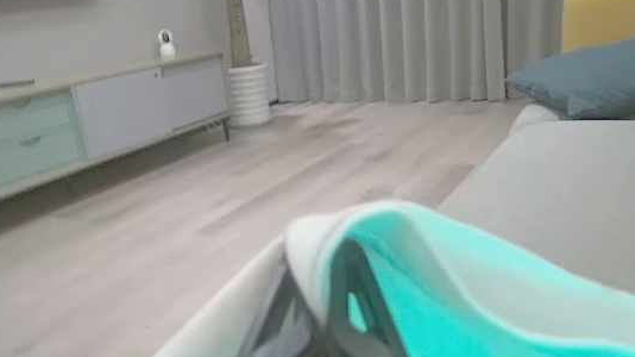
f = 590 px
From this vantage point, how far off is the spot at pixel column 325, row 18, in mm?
4016 millimetres.

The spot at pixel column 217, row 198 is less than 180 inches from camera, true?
Yes.

